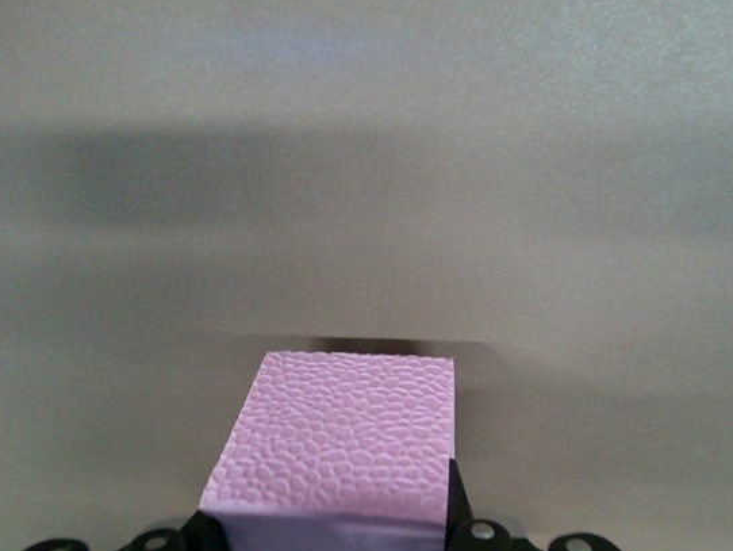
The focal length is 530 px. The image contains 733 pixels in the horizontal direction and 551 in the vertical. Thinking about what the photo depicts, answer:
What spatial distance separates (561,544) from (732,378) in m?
0.10

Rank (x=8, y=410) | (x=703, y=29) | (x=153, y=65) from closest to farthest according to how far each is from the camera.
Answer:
(x=703, y=29)
(x=153, y=65)
(x=8, y=410)

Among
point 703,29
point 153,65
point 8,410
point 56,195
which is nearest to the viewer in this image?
point 703,29

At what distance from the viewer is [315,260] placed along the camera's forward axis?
17.3 cm

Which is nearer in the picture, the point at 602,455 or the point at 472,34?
the point at 472,34

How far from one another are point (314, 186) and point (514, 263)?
67 millimetres

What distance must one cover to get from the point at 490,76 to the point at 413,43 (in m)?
0.02

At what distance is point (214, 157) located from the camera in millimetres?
166

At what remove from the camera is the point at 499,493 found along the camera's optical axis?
0.20 metres

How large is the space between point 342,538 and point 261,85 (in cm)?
12.5

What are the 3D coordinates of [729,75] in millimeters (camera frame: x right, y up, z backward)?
(98, 54, -138)

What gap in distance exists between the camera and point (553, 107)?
0.484ft

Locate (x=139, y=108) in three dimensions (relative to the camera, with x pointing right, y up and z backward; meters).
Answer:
(-0.070, 0.051, -0.164)

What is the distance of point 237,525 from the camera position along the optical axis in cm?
11.8

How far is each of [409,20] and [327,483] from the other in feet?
0.40

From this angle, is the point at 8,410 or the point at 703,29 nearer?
the point at 703,29

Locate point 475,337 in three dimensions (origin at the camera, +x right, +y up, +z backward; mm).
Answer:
(37, -21, -175)

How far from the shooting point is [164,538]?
0.370 feet

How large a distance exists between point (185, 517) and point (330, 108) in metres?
0.18

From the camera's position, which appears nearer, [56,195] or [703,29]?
[703,29]

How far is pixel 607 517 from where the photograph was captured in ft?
0.64

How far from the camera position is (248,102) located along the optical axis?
0.521 ft

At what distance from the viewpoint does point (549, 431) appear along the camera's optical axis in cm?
18.4
